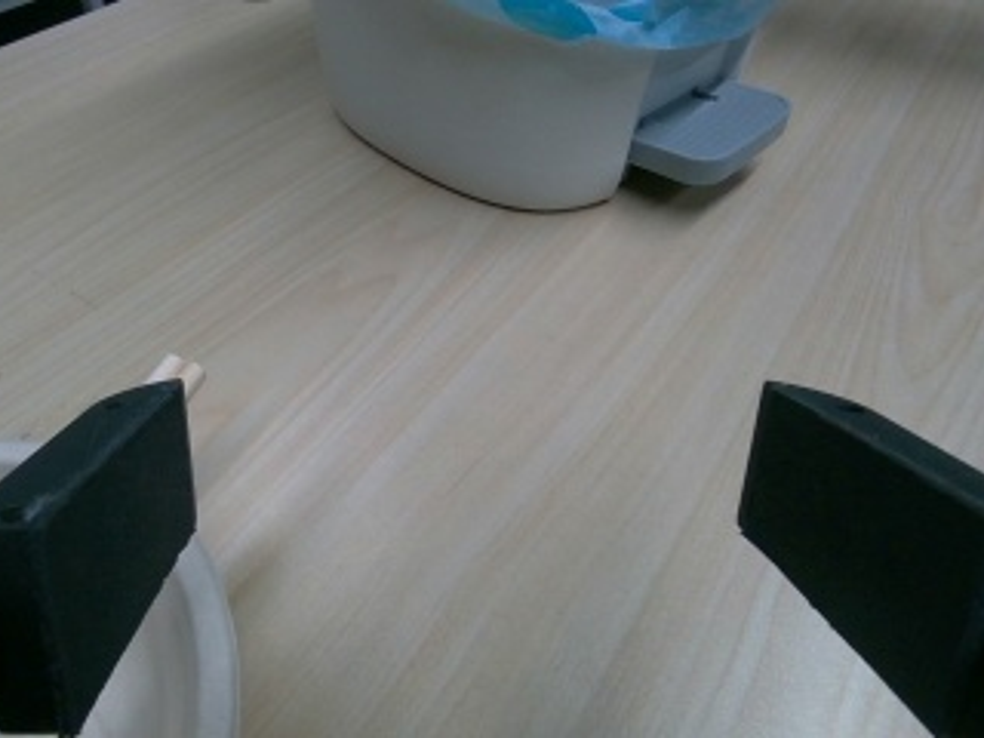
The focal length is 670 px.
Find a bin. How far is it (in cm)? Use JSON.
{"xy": [496, 106], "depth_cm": 24.5}
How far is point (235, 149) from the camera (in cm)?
32.6
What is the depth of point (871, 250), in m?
0.250
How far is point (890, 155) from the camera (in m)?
0.292
